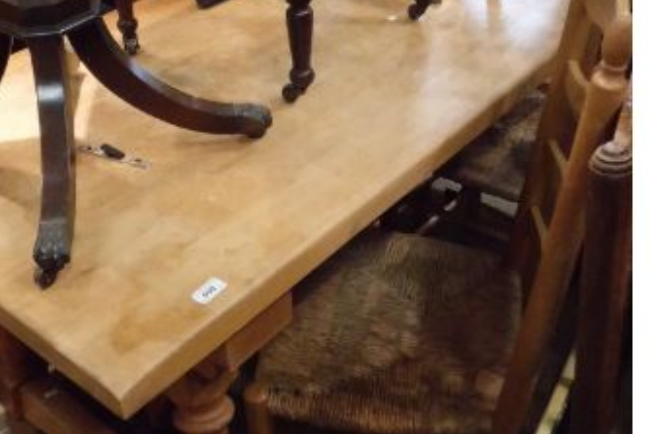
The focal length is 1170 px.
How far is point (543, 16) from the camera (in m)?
2.356
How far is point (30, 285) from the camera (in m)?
1.719
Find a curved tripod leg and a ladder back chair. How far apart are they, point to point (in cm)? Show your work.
Curved tripod leg: pixel (53, 158), depth ≈ 182.2 cm
Ladder back chair: pixel (433, 337), depth ≈ 196.6 cm
Difference across the image ≈ 67.5 cm
Depth difference = 196.6 - 182.2 = 14.4 cm
Straight-line distance = sqrt(difference across the image^2 + depth difference^2) = sqrt(67.5^2 + 14.4^2) = 69.0 cm
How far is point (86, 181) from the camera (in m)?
1.897
